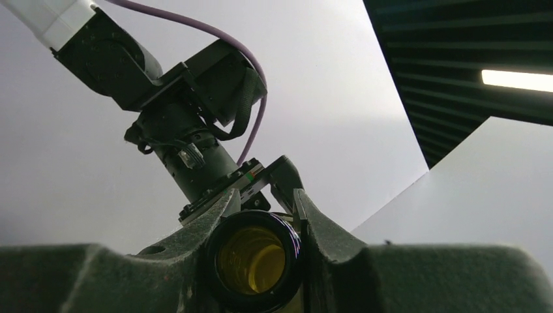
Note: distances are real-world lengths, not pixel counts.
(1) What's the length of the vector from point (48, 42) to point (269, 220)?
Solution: 10.2 in
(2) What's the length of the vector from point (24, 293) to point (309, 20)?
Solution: 27.4 in
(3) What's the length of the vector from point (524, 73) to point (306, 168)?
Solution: 91.4 in
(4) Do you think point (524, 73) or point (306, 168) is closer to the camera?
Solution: point (306, 168)
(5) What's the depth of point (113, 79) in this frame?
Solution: 9.4 in
